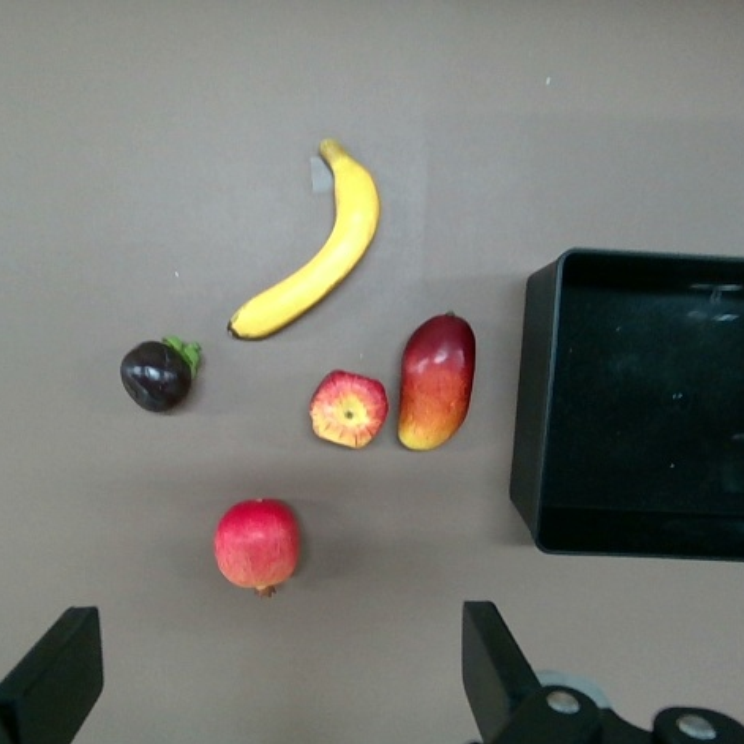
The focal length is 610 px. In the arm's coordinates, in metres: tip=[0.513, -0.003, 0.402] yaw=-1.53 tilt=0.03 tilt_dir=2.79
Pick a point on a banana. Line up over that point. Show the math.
Banana: pixel (296, 293)
Spot straight below the gripper: (316, 413)
Gap right in the picture ≈ -0.017 m
Gap up in the picture ≈ 0.101 m
Picture right, in the arm's axes = (cos(yaw), sin(yaw)) = (cos(-1.53), sin(-1.53)) = (0.041, -0.999)
Picture up, in the arm's axes = (-sin(yaw), cos(yaw)) = (0.999, 0.041)
Move = gap right × picture right + gap up × picture up = -0.017 × (0.041, -0.999) + 0.101 × (0.999, 0.041) = (0.100, 0.021) m
Target = tip + move = (0.513, -0.003) + (0.100, 0.021) = (0.613, 0.018) m
Distance to move = √(0.100² + 0.021²) = 0.102 m
Lined up already (within 0.02 m)? 0.102 ≥ 0.02, so no
